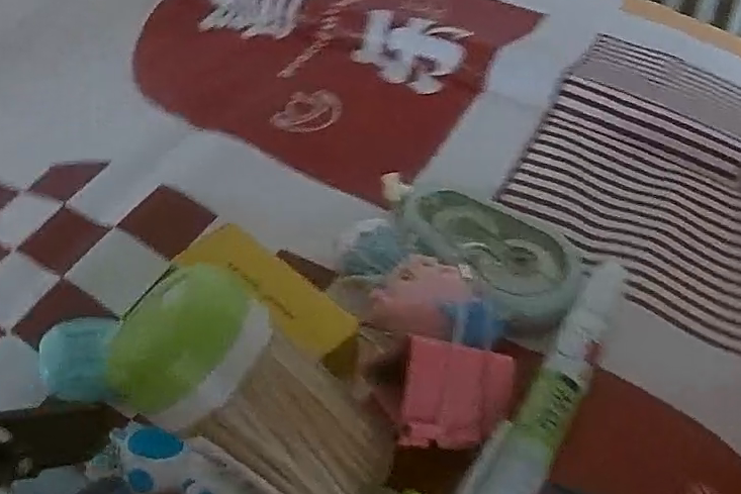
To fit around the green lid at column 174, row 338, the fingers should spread 5 centimetres.
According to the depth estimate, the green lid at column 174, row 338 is 19 centimetres from the camera.
